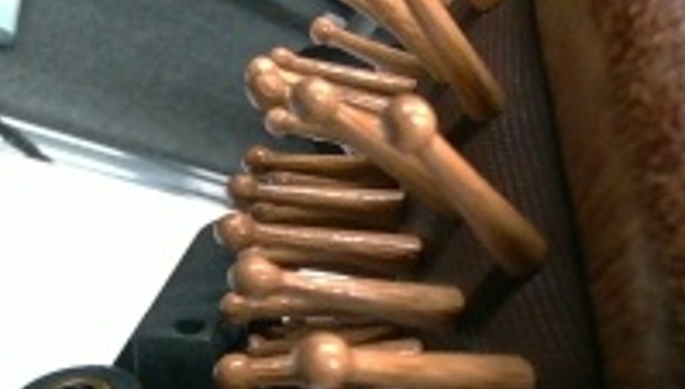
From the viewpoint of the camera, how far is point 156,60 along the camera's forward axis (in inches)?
59.59

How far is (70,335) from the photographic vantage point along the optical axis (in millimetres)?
316

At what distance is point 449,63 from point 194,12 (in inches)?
65.93

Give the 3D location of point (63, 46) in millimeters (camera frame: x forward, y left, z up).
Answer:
(1394, 491, 259)

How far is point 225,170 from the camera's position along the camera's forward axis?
4.680 ft

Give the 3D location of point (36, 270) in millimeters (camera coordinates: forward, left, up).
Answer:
(351, 140, -36)

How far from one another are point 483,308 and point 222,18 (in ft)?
5.634

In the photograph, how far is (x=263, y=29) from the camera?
1.787 m

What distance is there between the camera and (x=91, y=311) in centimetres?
33.1

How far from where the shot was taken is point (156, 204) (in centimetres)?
41.5

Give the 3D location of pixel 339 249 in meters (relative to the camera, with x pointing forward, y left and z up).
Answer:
(0.087, 0.000, -0.006)

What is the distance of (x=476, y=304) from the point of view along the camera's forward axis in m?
0.075

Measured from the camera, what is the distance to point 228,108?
1.543 m

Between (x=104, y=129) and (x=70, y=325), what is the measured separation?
41.72 inches

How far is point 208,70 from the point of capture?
62.34 inches

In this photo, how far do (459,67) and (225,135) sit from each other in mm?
1431
